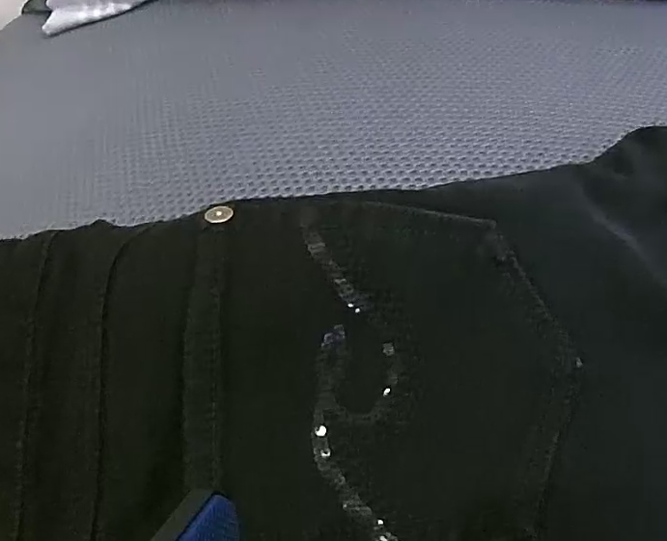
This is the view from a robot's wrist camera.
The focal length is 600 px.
less depth (the surface at [379, 275] vs the surface at [191, 39]): the surface at [379, 275]
less depth (the surface at [404, 530] vs the surface at [133, 42]): the surface at [404, 530]
less depth (the surface at [537, 2] vs the surface at [109, 492]): the surface at [109, 492]
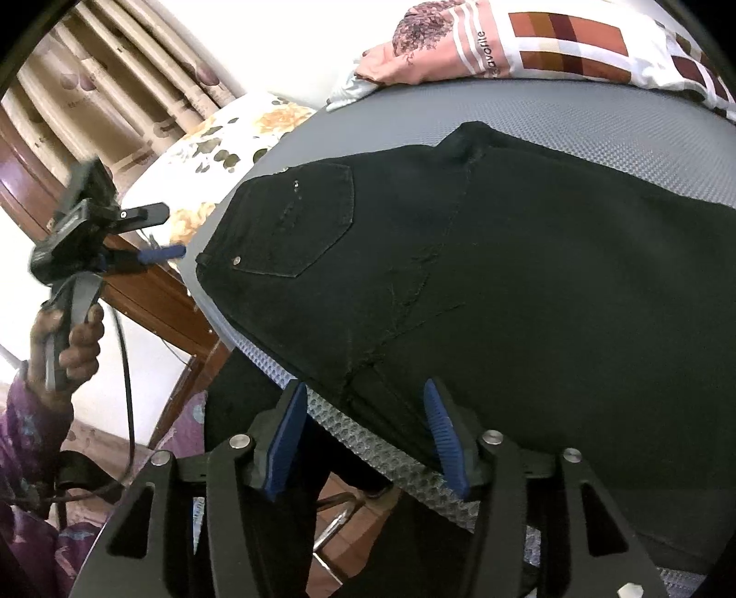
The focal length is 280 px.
less depth (the surface at [315, 153] vs the surface at [393, 475]): the surface at [393, 475]
less depth (the surface at [494, 349] vs the surface at [479, 148]): the surface at [494, 349]
less depth (the surface at [516, 329] vs the surface at [176, 309]): the surface at [516, 329]
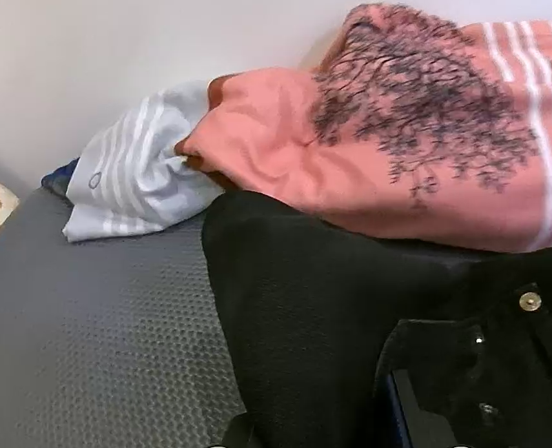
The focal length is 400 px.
less depth (the surface at [325, 392] vs the surface at [168, 80]): the surface at [325, 392]
less depth (the surface at [3, 330] vs the surface at [72, 389]): the surface at [72, 389]
